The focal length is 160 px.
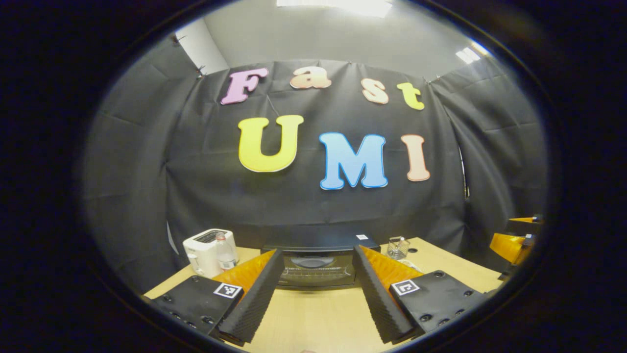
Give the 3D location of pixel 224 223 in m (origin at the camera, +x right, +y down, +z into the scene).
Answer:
(-0.479, 0.261, 0.713)

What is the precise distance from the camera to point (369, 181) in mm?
770

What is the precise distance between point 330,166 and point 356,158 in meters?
0.143

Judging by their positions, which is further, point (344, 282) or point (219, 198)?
point (219, 198)

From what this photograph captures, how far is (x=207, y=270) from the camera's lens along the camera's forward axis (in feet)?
1.202

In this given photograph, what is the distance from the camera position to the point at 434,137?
837 millimetres

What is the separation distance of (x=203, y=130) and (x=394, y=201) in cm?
118.9

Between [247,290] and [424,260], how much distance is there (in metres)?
0.696

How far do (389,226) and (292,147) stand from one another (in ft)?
2.319

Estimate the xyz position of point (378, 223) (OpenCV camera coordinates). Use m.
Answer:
(0.348, 0.265, 0.762)

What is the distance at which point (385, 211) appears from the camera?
76.8cm

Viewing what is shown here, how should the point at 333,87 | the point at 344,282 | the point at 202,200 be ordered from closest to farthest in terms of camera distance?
the point at 344,282 < the point at 202,200 < the point at 333,87

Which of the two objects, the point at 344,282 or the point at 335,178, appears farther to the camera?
the point at 335,178

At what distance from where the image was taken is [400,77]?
2.821 ft

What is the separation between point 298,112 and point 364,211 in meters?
0.694

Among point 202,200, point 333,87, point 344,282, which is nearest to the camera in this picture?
point 344,282

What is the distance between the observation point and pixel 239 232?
72.1 cm

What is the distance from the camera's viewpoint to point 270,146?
0.760 metres

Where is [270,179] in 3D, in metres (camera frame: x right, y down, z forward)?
(-0.212, -0.006, 0.745)

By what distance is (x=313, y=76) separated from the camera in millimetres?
794

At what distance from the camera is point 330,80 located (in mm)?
803

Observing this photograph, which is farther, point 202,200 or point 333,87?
point 333,87

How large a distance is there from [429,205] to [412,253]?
0.442 metres
